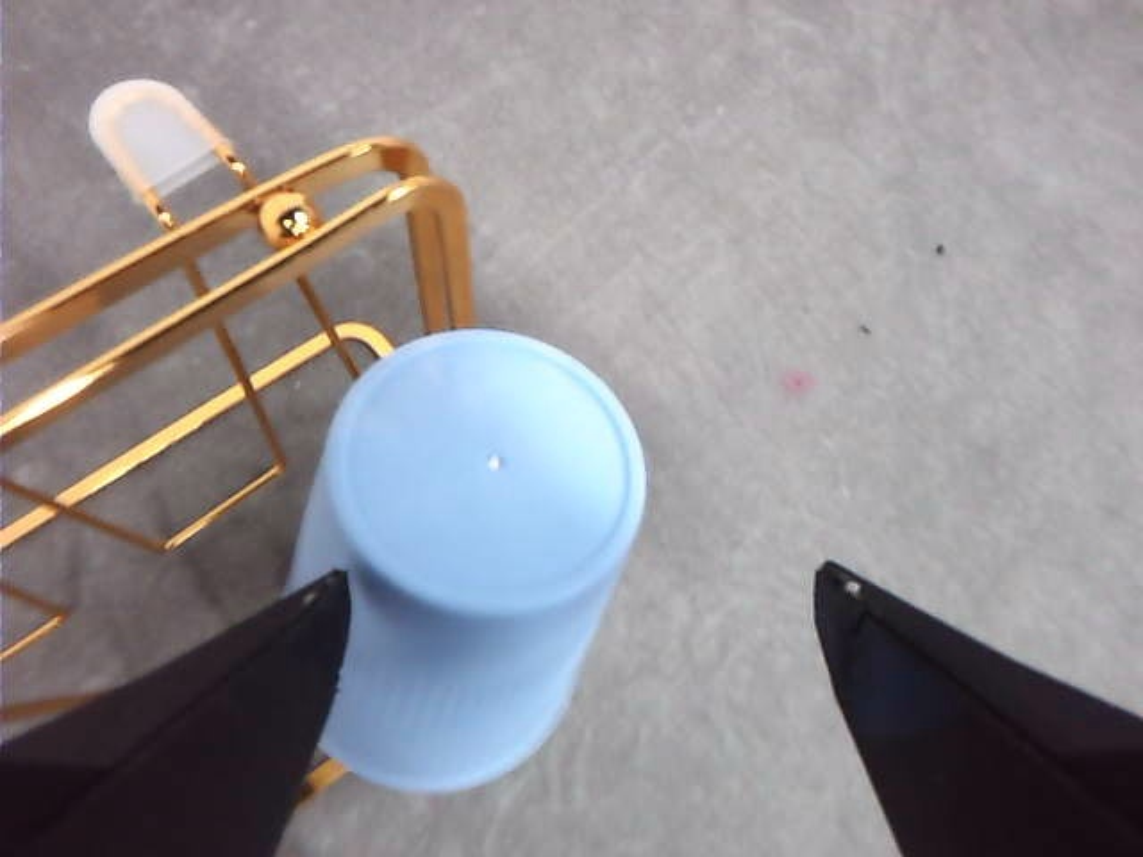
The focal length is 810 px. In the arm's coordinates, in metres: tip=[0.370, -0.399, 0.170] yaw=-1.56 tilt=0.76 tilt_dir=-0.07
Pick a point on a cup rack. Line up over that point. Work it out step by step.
Cup rack: at (234, 215)
Spot straight below the gripper: (583, 595)
Offset right in the picture: about -0.054 m
Offset up in the picture: about 0.052 m
Picture right, in the arm's axes = (cos(yaw), sin(yaw)) = (cos(-1.56), sin(-1.56)) = (0.011, -1.000)
Picture up, in the arm's axes = (-sin(yaw), cos(yaw)) = (1.000, 0.011)
Move = offset right * picture right + offset up * picture up = -0.054 * (0.011, -1.000) + 0.052 * (1.000, 0.011) = (0.051, 0.055) m
Target = tip + move = (0.370, -0.399) + (0.051, 0.055) = (0.421, -0.344) m
Length of the move = sqrt(0.051^2 + 0.055^2) = 0.075 m
Lined up to begin with (within 0.02 m)? 0.075 >= 0.02, so no
